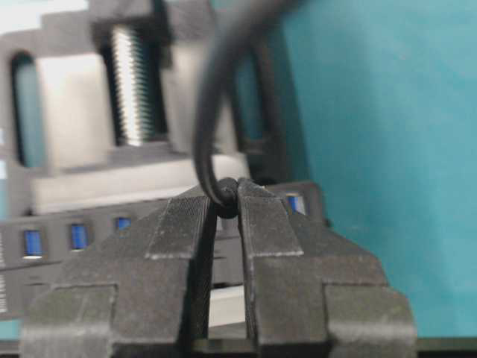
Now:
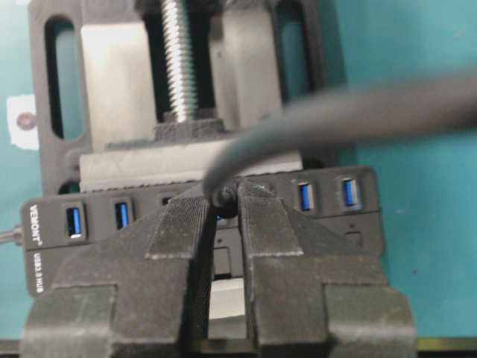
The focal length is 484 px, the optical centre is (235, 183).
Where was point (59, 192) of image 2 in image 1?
[21, 215]
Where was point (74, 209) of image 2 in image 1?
[30, 232]
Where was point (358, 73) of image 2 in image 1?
[309, 97]
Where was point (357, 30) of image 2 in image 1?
[306, 58]
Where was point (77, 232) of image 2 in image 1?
[36, 253]
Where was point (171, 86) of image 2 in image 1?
[125, 113]
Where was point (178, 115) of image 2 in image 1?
[133, 140]
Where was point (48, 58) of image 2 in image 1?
[12, 92]
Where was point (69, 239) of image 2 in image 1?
[29, 260]
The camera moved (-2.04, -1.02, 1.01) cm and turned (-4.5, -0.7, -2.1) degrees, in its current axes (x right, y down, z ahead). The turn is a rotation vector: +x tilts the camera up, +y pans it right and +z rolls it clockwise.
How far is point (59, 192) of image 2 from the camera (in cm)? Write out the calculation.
Same point in image 1: (21, 215)
Lens distortion: small
With the camera's turn undone = (21, 215) rotated by (4.5, 0.7, 2.1) degrees = (28, 169)
Shift in x = 28 - 59 = -31 px
Pixels from centre = 28 - 235 = -207 px
Depth = (focal length * move right - pixels from centre * move ahead) / shift = (484 * (-2.04) - (-207) * 1.01) / (-31) = (-987.36 - (-209.07)) / (-31) = -778.29 / (-31) = 25.1 cm
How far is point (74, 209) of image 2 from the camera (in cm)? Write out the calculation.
Same point in image 1: (30, 232)
Lens distortion: small
With the camera's turn undone = (30, 232) rotated by (4.5, 0.7, 2.1) degrees = (37, 186)
Shift in x = 37 - 74 = -37 px
Pixels from centre = 37 - 235 = -198 px
Depth = (focal length * move right - pixels from centre * move ahead) / shift = (484 * (-2.04) - (-198) * 1.01) / (-37) = (-987.36 - (-199.98)) / (-37) = -787.38 / (-37) = 21.3 cm
